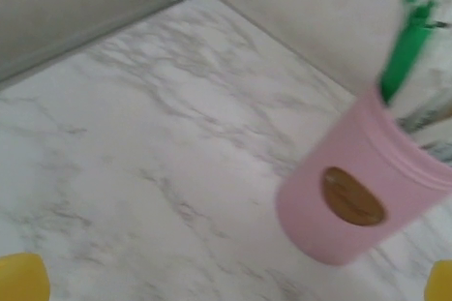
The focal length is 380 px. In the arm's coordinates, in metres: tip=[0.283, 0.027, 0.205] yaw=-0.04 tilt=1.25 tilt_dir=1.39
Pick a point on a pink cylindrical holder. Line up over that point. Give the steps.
Pink cylindrical holder: at (362, 205)
Spot straight below the gripper: below the picture
Error right in the picture ≈ 0.145 m
Error up in the picture ≈ 0.121 m
Picture right, in the arm's axes = (cos(yaw), sin(yaw)) = (cos(-0.04), sin(-0.04)) = (0.999, -0.040)
Picture up, in the arm's axes = (-sin(yaw), cos(yaw)) = (0.040, 0.999)
Move = error right * picture right + error up * picture up = 0.145 * (0.999, -0.040) + 0.121 * (0.040, 0.999) = (0.150, 0.115) m
Goal = tip + move = (0.283, 0.027) + (0.150, 0.115) = (0.433, 0.142) m
Length of the move = sqrt(0.150^2 + 0.115^2) = 0.189 m
Lined up to begin with (within 0.02 m)? 0.189 >= 0.02, so no
